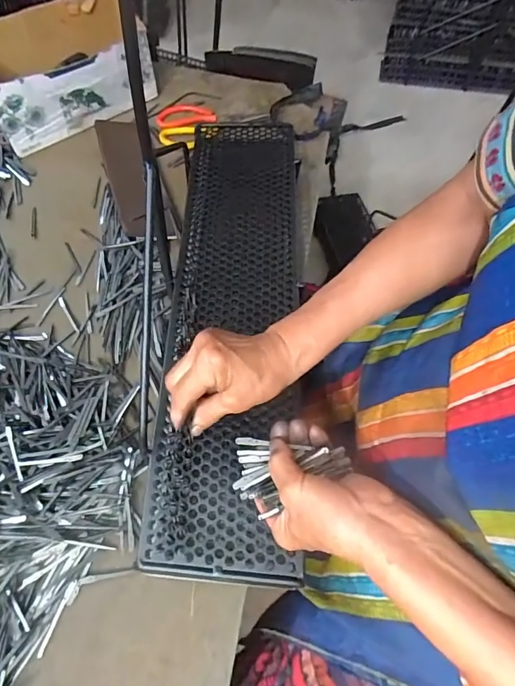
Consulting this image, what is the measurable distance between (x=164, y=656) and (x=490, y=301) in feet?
1.30

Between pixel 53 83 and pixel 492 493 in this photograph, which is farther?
pixel 53 83

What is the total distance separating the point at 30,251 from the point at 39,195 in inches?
4.84

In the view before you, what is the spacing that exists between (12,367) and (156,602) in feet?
1.01

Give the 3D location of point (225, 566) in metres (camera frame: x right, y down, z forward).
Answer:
(-0.032, 0.193, 0.362)

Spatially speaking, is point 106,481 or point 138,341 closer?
point 106,481

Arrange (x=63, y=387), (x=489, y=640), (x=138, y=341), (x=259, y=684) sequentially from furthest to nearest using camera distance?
1. (x=138, y=341)
2. (x=63, y=387)
3. (x=259, y=684)
4. (x=489, y=640)

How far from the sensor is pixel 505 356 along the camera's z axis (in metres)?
0.26

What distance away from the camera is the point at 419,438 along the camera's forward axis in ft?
1.11

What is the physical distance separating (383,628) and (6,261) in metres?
0.63

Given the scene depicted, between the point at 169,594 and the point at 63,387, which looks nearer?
the point at 169,594

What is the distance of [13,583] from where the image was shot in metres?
0.38

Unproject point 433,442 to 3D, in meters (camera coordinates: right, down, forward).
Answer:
(0.121, 0.072, 0.328)

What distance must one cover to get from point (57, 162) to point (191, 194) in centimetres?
31.3

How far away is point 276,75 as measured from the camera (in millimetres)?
775

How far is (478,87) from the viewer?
1559mm

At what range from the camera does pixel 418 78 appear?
156.4 cm

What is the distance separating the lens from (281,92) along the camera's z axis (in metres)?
0.77

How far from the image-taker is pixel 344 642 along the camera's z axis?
1.322ft

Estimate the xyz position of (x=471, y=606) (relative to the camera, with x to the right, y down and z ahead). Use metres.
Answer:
(0.124, 0.159, 0.276)

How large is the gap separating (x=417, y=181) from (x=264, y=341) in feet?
4.40

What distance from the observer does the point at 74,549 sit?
403 millimetres

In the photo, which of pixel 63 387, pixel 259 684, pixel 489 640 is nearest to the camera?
pixel 489 640
